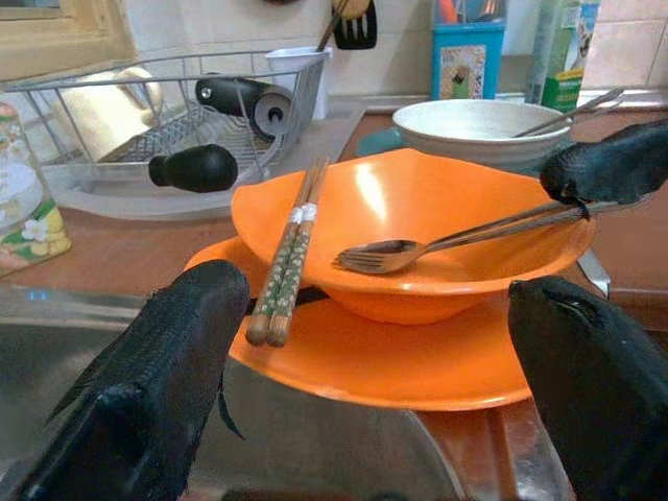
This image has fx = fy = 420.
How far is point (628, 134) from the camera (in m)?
0.164
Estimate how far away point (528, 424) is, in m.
0.185
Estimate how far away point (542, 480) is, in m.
0.164
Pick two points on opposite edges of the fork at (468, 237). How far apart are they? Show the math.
Physical size ≈ 15.7 cm
Edges: (340, 267), (619, 204)
Apparent size = √((619 - 340)² + (267 - 204)²) = 286 px
